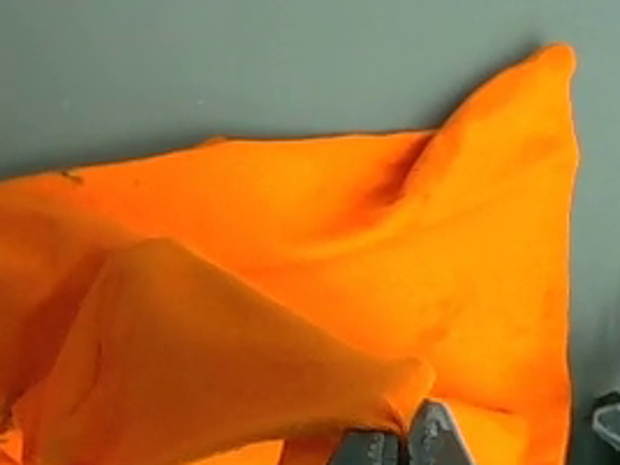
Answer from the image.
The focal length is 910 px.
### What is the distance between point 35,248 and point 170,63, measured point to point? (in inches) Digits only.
4.5

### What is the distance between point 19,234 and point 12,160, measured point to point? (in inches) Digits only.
1.6

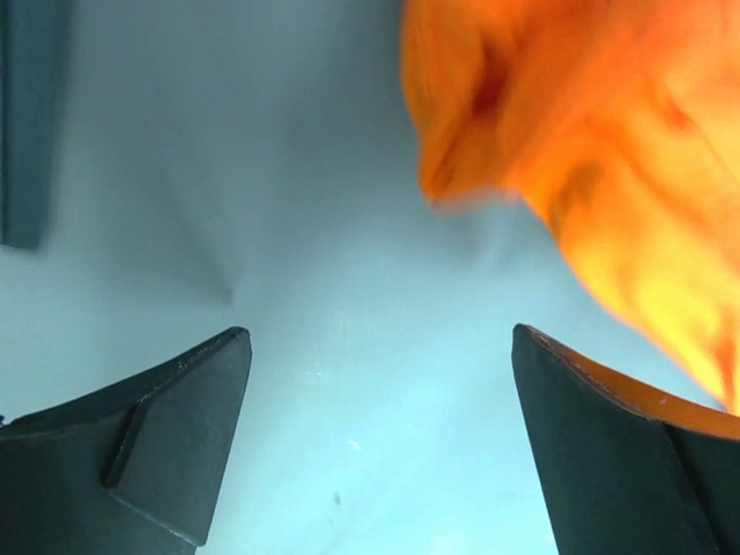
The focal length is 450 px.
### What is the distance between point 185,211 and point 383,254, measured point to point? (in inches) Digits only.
2.6

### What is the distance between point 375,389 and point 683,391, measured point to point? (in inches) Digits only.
7.1

